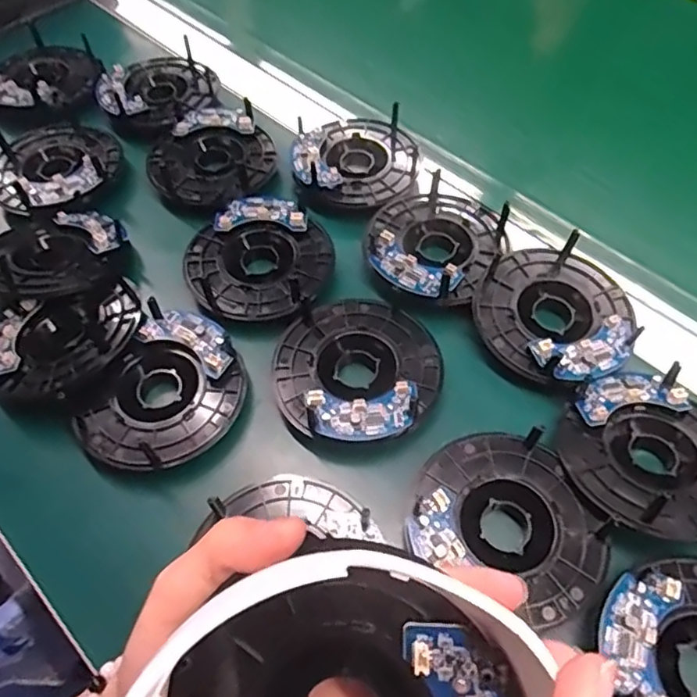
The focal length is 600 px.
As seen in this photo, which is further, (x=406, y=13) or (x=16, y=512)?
(x=406, y=13)

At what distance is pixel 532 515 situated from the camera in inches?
12.50

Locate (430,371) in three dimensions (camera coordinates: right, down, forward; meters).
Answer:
(0.050, 0.014, 0.364)

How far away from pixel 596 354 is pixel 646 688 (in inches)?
6.97

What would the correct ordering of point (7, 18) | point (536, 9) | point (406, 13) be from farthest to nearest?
point (536, 9)
point (406, 13)
point (7, 18)

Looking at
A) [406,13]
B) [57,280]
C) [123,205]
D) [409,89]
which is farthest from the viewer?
[409,89]

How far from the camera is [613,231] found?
117.9 centimetres

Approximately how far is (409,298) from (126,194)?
246 mm

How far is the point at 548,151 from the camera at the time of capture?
1202 millimetres

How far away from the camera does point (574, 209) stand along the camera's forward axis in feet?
3.964

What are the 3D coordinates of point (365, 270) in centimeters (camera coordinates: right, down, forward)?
(1.2, -5.6, 42.8)

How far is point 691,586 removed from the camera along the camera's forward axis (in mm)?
295

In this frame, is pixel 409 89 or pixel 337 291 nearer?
pixel 337 291

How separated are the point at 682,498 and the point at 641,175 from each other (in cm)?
100.3

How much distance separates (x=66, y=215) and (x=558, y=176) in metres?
1.021

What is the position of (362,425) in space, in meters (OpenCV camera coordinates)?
(0.008, 0.043, 0.336)

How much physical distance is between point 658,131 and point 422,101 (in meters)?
0.442

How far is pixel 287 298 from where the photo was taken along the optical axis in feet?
1.298

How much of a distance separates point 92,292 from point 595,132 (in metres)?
1.112

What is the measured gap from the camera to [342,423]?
1.101ft

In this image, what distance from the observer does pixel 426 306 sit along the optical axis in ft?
1.306

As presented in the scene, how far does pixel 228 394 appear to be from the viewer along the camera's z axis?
359mm

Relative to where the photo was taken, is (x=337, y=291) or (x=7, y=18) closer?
(x=337, y=291)
